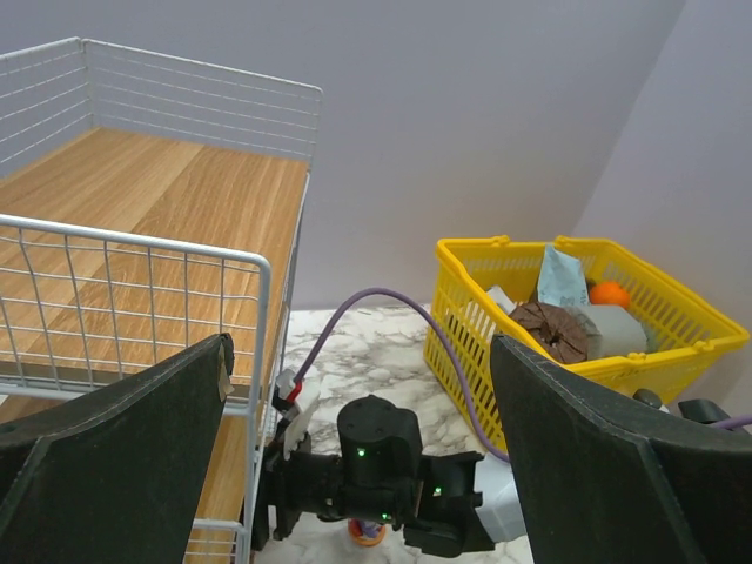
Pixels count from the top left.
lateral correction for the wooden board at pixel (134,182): left: 16.9 cm
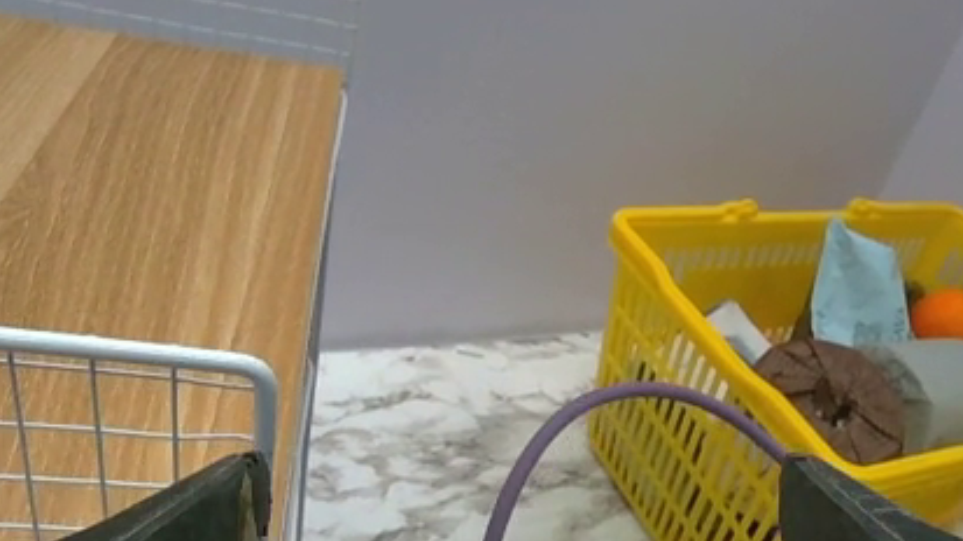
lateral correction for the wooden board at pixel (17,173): left: 16.6 cm
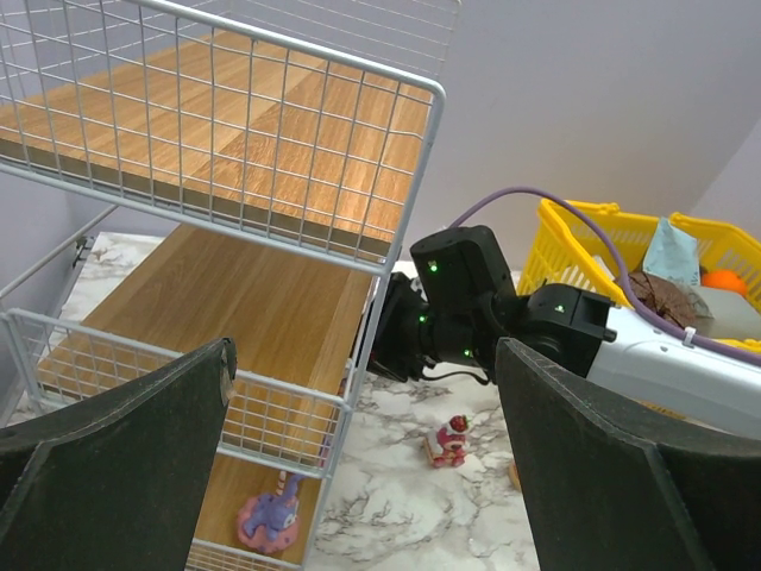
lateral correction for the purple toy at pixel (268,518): left: 10.5 cm
